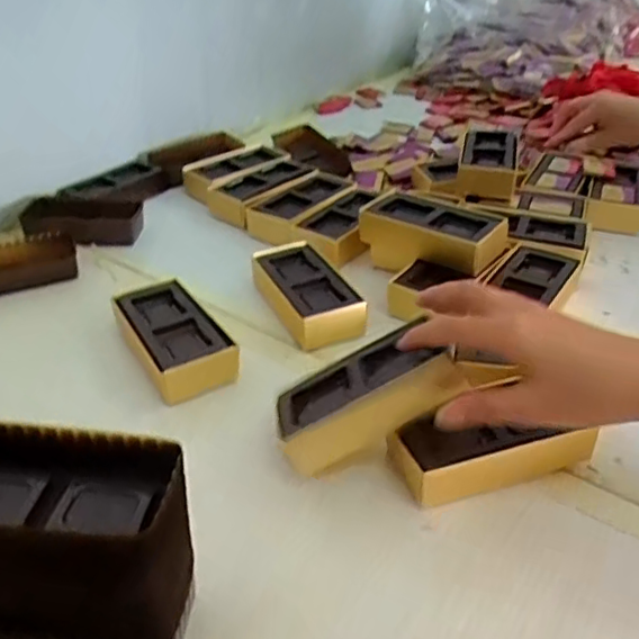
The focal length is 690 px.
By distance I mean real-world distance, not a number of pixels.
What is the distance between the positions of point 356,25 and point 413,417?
835 mm

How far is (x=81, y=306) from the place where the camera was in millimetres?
598

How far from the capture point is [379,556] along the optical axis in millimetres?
386

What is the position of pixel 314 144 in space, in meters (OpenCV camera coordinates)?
(-0.006, -0.217, 0.849)

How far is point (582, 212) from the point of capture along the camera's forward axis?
0.675m

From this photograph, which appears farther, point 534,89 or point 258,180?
point 534,89

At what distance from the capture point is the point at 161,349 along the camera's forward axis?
49.5 centimetres

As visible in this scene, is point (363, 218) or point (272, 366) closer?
point (272, 366)

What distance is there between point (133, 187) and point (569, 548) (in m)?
0.592

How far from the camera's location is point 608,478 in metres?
0.429

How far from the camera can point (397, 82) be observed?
1.091 meters

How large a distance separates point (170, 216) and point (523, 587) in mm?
511

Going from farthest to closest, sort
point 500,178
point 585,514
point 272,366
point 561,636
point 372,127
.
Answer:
point 372,127 → point 500,178 → point 272,366 → point 585,514 → point 561,636

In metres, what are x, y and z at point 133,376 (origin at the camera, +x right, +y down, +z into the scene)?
(-0.140, 0.043, 0.521)

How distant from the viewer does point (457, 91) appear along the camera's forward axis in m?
1.053

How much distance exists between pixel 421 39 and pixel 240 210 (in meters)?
0.633

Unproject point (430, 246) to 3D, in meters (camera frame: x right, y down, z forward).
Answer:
(0.093, -0.061, 0.577)

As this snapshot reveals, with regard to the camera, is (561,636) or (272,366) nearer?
(561,636)

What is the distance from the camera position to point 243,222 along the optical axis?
2.267 ft

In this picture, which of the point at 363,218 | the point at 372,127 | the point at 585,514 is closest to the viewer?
the point at 585,514

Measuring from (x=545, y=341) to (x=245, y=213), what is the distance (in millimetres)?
386

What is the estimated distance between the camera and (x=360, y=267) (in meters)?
0.639

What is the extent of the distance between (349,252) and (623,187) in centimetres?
29.6
